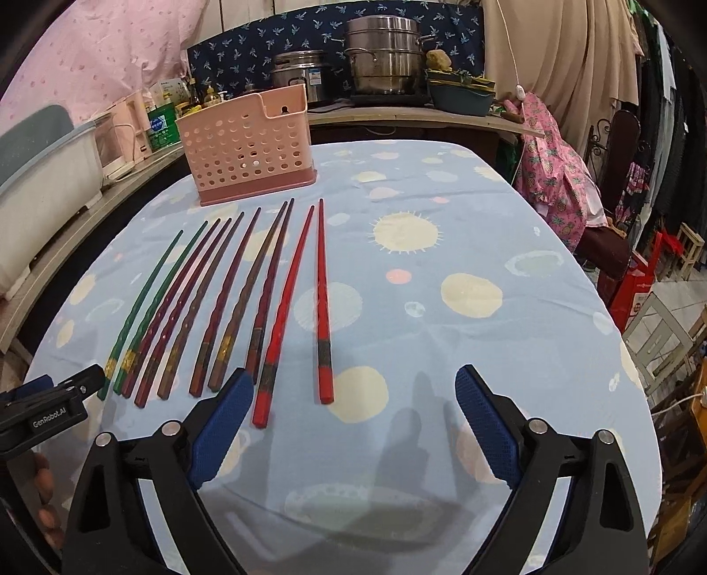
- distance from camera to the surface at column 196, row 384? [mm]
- Estimated at 148 millimetres.
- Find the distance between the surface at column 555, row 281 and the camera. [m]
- It's 0.189 metres away.
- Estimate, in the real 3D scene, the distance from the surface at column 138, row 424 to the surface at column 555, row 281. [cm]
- Roughly 34.2 centimetres.
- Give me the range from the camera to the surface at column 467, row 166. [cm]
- About 37.9 centimetres from the camera.
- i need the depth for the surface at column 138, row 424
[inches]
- Maybe 5.1 inches.
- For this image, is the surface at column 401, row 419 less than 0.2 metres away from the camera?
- yes
